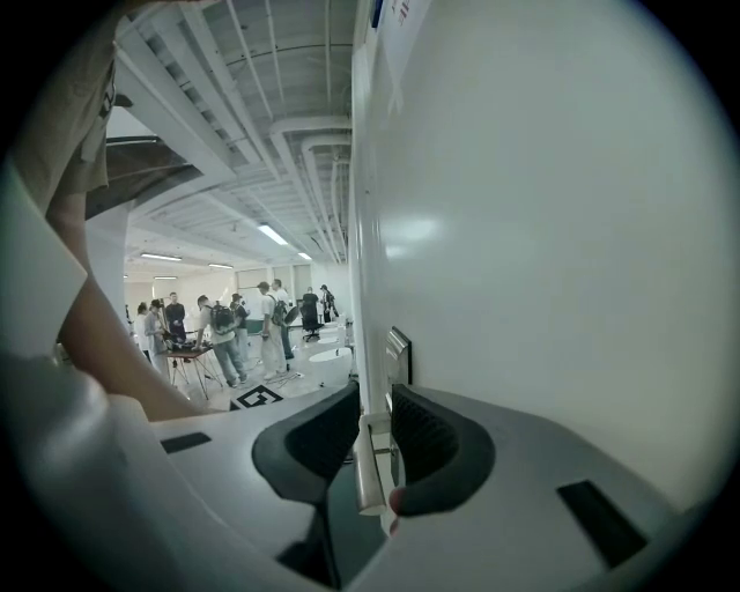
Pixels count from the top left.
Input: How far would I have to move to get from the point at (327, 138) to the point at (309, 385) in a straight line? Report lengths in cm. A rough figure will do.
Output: About 304 cm.
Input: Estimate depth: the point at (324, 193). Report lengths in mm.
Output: About 1951 mm.
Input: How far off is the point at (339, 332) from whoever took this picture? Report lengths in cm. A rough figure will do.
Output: About 364 cm.
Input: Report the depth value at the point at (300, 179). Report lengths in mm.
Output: About 1355 mm.
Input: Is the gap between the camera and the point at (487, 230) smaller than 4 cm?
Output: No.
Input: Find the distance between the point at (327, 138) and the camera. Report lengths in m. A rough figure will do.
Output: About 0.91 m.
